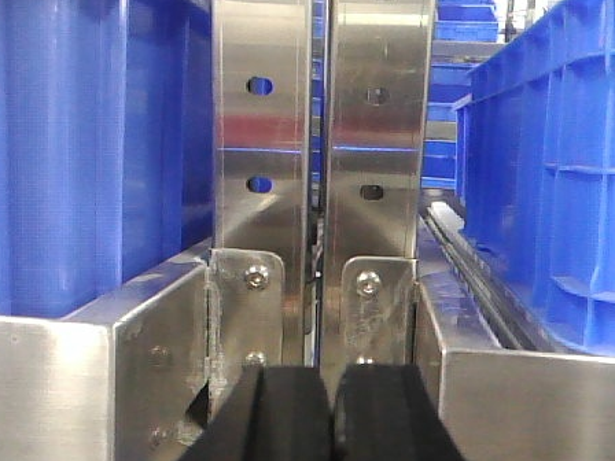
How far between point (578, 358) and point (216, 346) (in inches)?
7.93

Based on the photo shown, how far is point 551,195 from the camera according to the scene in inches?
14.20

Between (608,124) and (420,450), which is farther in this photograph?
(608,124)

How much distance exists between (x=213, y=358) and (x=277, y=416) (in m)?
0.291

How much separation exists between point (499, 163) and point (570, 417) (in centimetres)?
30.6

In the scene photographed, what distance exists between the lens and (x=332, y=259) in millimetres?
370

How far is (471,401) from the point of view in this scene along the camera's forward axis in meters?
0.249

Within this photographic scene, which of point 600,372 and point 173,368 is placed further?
point 173,368

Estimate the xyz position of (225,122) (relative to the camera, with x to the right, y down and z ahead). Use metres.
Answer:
(-0.042, -0.056, 0.349)

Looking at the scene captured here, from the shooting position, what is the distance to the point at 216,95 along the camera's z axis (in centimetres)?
34.5

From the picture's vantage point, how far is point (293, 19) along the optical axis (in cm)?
33.1

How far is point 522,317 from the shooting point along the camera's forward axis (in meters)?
0.388

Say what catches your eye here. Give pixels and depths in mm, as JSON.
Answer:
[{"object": "blue bin", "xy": [35, 110], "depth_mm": 273}]

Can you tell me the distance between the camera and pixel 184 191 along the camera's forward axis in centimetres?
40.8

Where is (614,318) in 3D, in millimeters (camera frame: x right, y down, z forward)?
(137, 40, 306)

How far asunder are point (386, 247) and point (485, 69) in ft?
0.841

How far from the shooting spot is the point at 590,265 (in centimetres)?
31.1
